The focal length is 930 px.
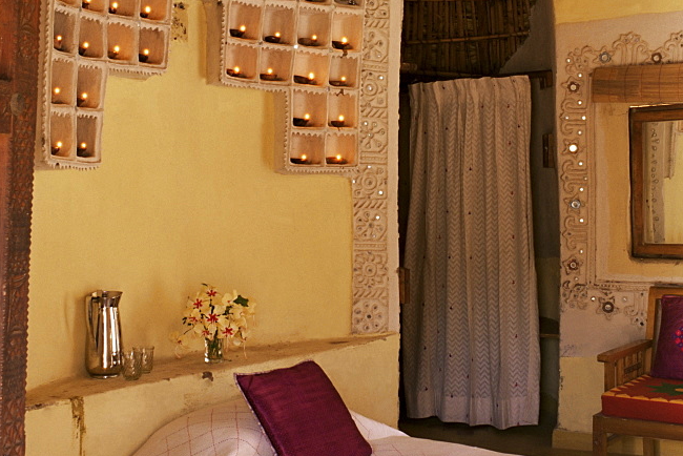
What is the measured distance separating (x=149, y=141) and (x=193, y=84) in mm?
363

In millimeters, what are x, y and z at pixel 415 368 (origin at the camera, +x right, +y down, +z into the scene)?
(449, 848, 5706)

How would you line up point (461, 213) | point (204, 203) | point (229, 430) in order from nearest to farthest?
point (229, 430) < point (204, 203) < point (461, 213)

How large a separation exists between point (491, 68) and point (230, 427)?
11.4ft

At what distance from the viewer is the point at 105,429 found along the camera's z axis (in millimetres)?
3197

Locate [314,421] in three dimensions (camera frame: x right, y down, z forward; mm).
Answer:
(-95, 683, 3334)

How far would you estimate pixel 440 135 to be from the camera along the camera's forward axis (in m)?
5.64

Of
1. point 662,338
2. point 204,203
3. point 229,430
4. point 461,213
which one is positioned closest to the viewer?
point 229,430

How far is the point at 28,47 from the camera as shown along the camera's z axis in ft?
5.39

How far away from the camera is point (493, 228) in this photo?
550 cm

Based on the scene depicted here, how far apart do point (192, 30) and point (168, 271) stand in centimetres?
102

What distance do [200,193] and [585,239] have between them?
87.6 inches

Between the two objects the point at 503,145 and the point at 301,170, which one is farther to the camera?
the point at 503,145

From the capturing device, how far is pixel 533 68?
5.77m

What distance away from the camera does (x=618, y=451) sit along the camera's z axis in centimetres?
500

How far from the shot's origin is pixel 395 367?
4.54m

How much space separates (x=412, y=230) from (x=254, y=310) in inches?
73.9

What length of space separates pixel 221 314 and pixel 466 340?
2234 millimetres

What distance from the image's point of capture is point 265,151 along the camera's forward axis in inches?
166

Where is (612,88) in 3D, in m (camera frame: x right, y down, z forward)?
(1.42, -0.73, 4.86)

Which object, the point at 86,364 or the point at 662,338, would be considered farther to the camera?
the point at 662,338

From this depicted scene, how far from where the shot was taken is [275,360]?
3895mm

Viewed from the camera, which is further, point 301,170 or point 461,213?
point 461,213
